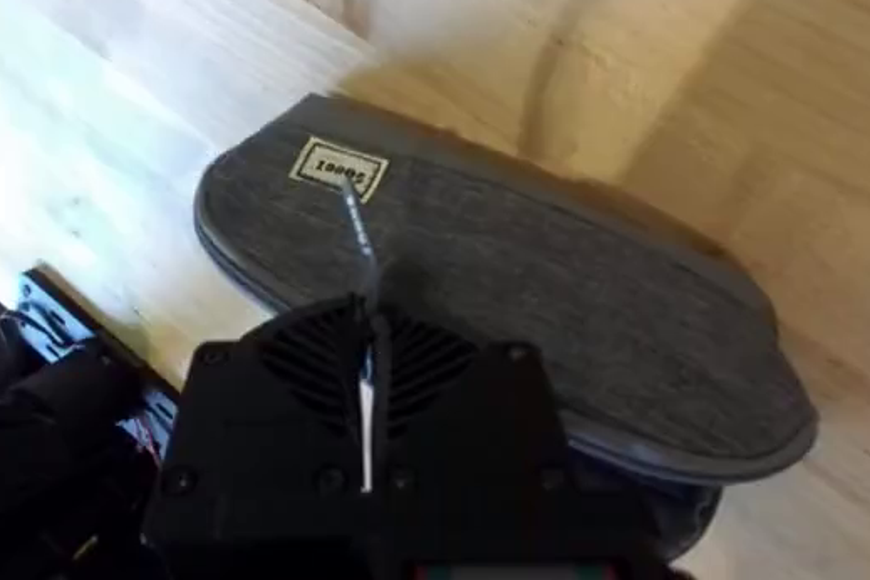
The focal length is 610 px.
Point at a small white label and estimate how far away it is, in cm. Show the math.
Location: (329, 163)
Edges: (301, 155), (379, 182)
Apparent size = √((379 - 301)² + (182 - 155)²) = 83 px
Real size ≈ 3.5 cm
Depth = focal length · real size / apparent size = 610 · 3.5 / 83 = 25.7 cm
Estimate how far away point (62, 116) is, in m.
0.384
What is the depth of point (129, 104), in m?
0.351
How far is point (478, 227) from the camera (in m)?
0.229
